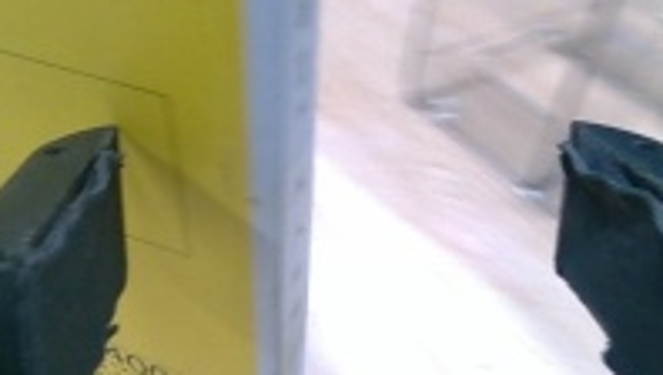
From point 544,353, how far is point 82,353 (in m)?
0.20

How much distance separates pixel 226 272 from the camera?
119mm

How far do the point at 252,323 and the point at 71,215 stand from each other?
59 mm

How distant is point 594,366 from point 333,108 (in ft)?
0.50

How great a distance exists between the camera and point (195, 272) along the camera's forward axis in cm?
12.2

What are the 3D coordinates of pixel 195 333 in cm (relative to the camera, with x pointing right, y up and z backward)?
(-2.5, -2.6, -13.5)

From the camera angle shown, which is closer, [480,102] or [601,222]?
[601,222]

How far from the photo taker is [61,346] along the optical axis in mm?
69

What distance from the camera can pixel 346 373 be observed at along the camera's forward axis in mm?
237

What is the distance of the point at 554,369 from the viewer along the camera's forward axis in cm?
24.6

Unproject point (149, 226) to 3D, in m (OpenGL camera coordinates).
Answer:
(-0.030, -0.006, -0.119)

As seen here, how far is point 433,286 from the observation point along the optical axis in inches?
10.43

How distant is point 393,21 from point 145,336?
284 millimetres

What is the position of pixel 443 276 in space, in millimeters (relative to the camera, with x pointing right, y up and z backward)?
(40, -31, -269)

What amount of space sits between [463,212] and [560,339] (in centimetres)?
6.1

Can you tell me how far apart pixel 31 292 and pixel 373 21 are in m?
0.35

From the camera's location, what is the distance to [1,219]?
0.07m

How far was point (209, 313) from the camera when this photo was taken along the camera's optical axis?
0.13m

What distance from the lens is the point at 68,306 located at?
7.0 cm
